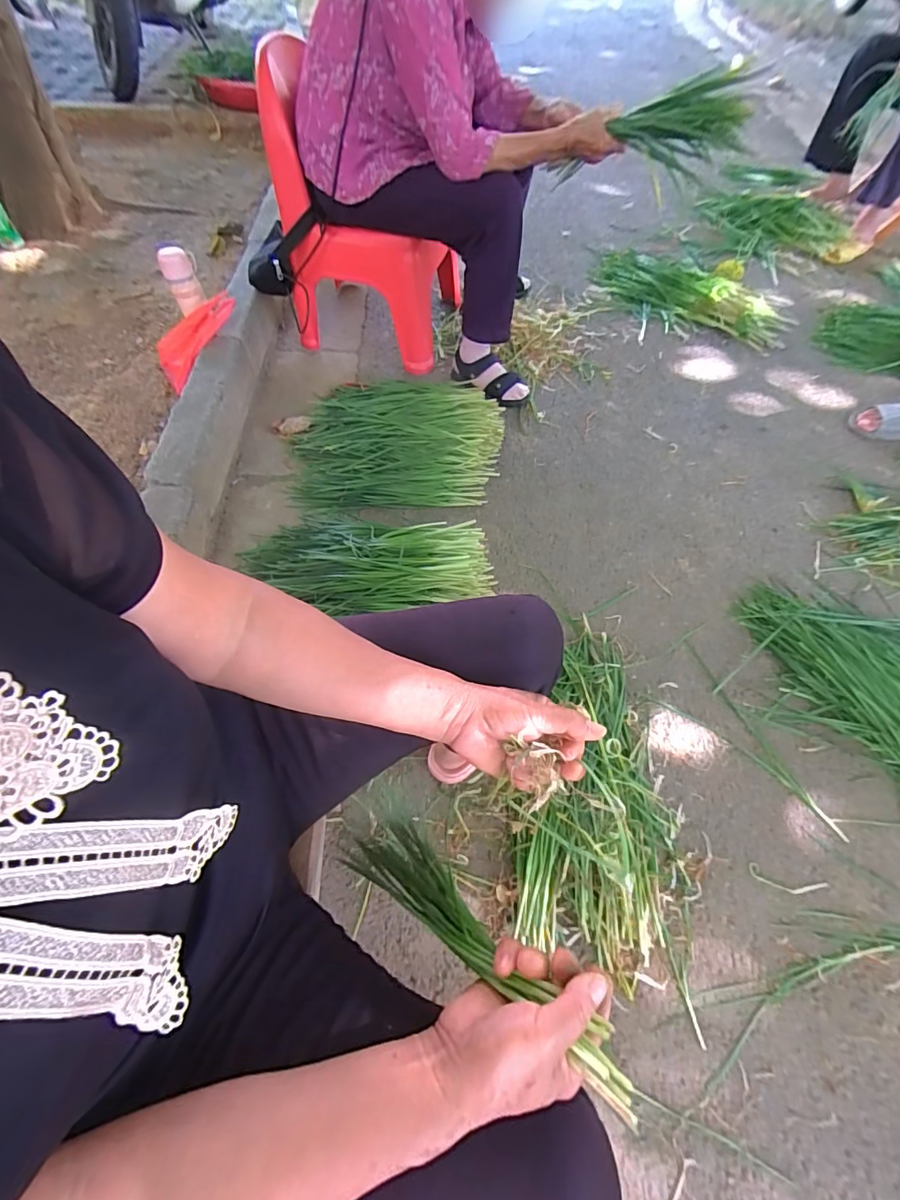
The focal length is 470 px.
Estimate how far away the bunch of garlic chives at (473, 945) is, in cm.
37.5
